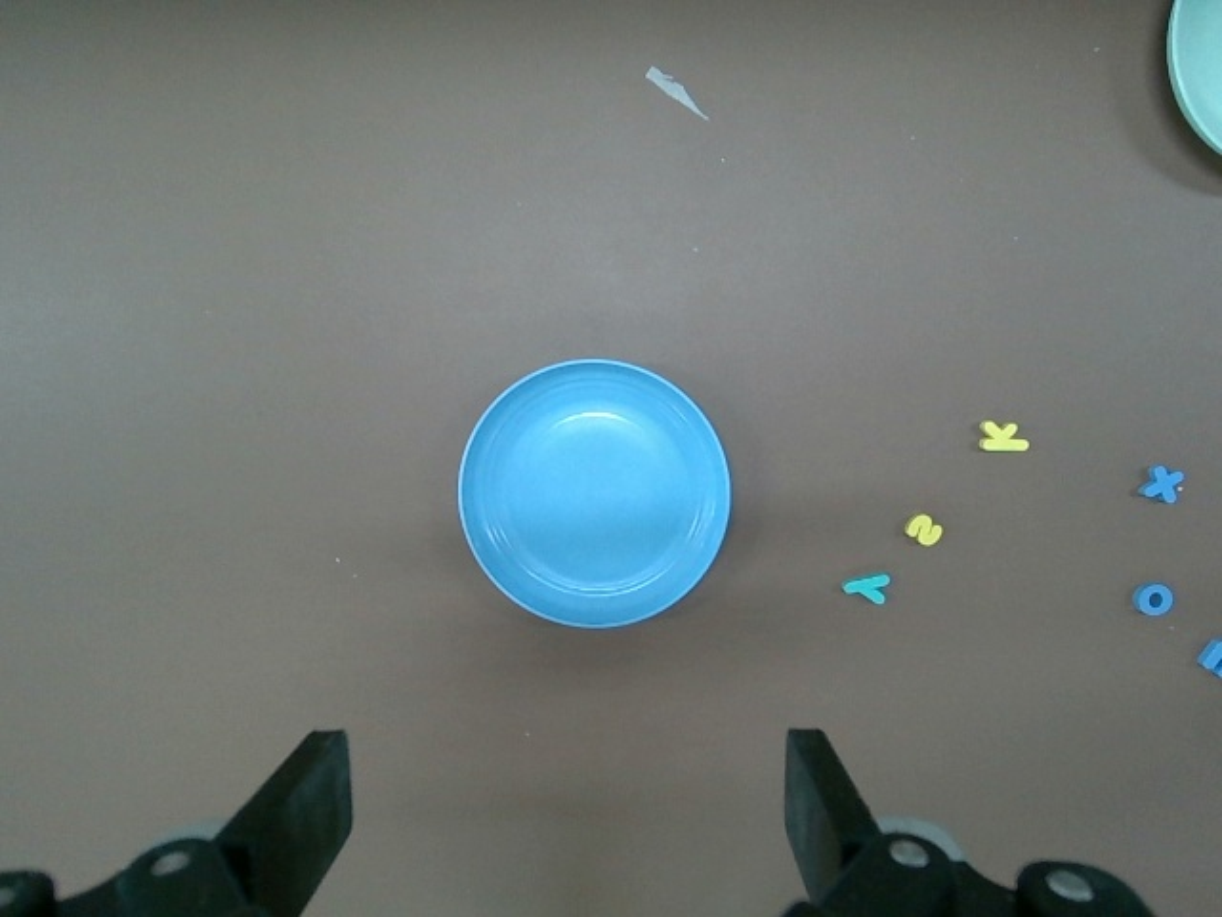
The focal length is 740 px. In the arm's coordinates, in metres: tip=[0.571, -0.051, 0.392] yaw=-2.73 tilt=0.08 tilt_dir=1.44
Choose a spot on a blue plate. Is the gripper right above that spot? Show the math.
Blue plate: pixel (596, 472)
Where the gripper would land: (623, 469)
Gap right in the picture ≈ -0.020 m
Gap up in the picture ≈ -0.002 m
Picture right, in the arm's axes = (cos(yaw), sin(yaw)) = (cos(-2.73), sin(-2.73)) = (-0.916, -0.400)
Picture up, in the arm's axes = (-sin(yaw), cos(yaw)) = (0.400, -0.916)
Move = gap right · picture right + gap up · picture up = -0.020 · (-0.916, -0.400) + (-0.002) · (0.400, -0.916) = (0.018, 0.010) m
New position = tip + move = (0.571, -0.051) + (0.018, 0.010) = (0.589, -0.041) m
Distance to move = √(0.018² + 0.010²) = 0.021 m
Lined up (within 0.02 m)? 0.021 ≥ 0.02, so no
